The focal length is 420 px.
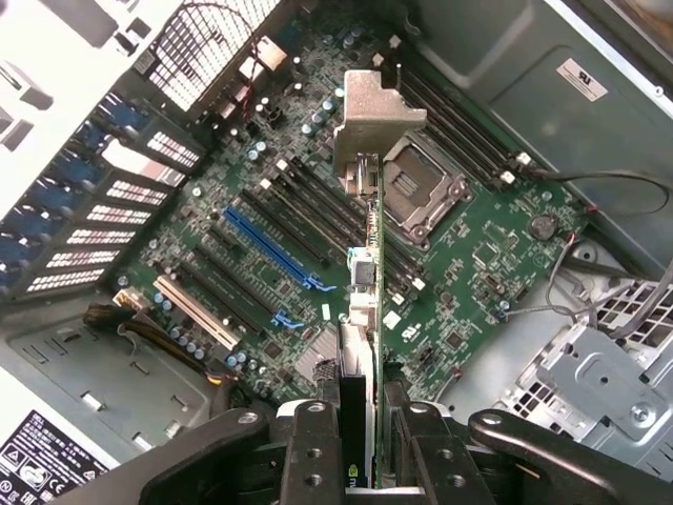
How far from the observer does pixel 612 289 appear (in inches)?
14.61

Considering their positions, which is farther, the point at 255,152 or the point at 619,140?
the point at 255,152

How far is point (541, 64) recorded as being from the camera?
260 mm

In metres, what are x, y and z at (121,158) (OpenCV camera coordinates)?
(-0.130, -0.060, 0.250)

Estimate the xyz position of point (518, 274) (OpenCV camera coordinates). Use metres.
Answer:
(0.160, 0.014, 0.358)

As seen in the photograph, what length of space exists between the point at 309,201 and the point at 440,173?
113mm

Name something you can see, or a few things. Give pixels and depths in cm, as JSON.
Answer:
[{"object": "motherboard", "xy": [474, 263], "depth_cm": 35.7}]

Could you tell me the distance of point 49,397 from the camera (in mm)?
220

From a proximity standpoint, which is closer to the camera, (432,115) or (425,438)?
(425,438)

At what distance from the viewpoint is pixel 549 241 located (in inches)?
14.08

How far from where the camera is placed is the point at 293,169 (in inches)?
13.73

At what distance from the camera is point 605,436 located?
0.942ft

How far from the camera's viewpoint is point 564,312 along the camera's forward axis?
1.058ft

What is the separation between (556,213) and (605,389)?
15.0 centimetres

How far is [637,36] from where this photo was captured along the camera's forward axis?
0.204 meters

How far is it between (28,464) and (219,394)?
0.113 metres

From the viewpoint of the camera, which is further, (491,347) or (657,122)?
(491,347)

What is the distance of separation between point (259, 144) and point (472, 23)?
0.181 metres
